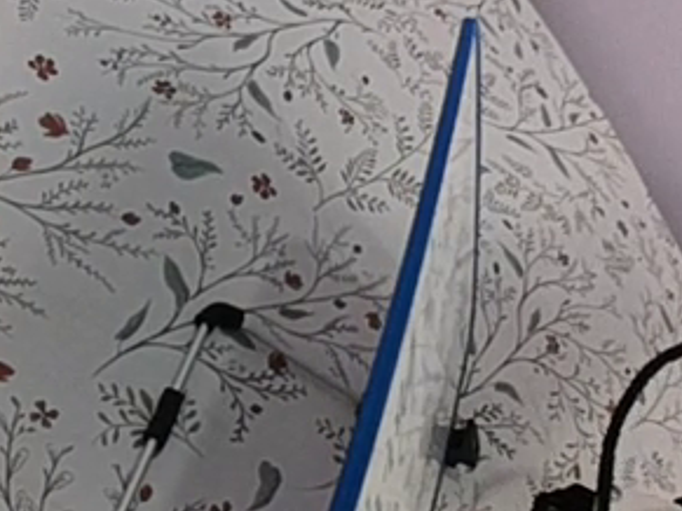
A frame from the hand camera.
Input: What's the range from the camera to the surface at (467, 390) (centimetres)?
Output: About 48.1 centimetres from the camera.
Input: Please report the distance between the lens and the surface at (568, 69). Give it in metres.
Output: 0.821 metres from the camera.
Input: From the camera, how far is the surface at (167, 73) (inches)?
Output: The depth is 18.0 inches.
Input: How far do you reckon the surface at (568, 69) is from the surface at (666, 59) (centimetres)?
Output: I'd say 11.4 centimetres.
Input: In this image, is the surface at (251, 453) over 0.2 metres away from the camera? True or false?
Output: True.
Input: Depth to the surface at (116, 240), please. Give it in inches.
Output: Roughly 14.9 inches.
